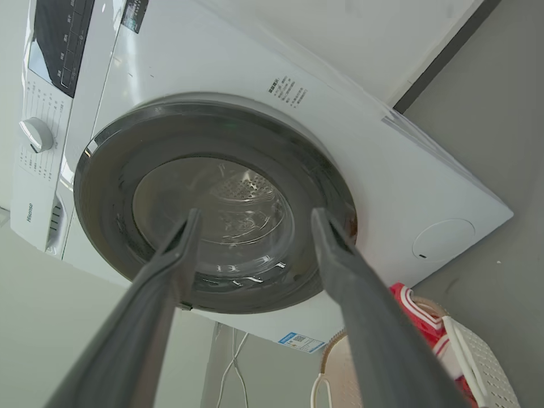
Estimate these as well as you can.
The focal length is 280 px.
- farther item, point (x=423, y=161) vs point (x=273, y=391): Point (x=273, y=391)
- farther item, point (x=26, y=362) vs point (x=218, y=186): Point (x=26, y=362)
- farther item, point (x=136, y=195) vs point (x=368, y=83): Point (x=368, y=83)
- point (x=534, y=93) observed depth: 24.1 inches
